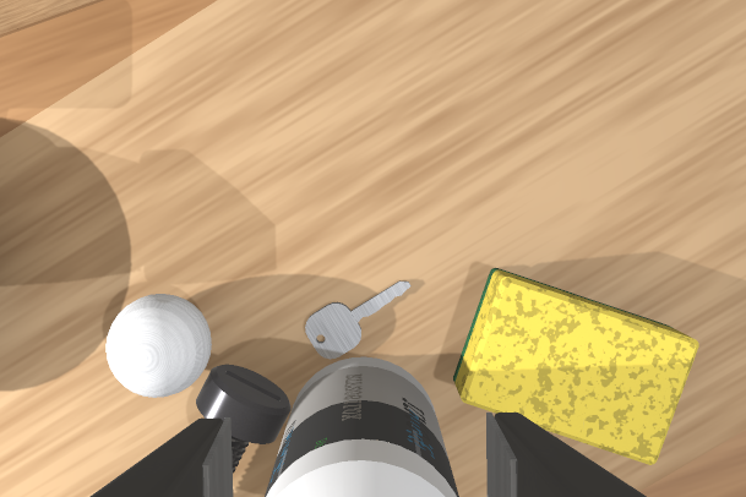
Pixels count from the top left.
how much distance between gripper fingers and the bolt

around 159 mm

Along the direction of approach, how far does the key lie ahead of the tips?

around 181 mm

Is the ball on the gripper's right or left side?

left

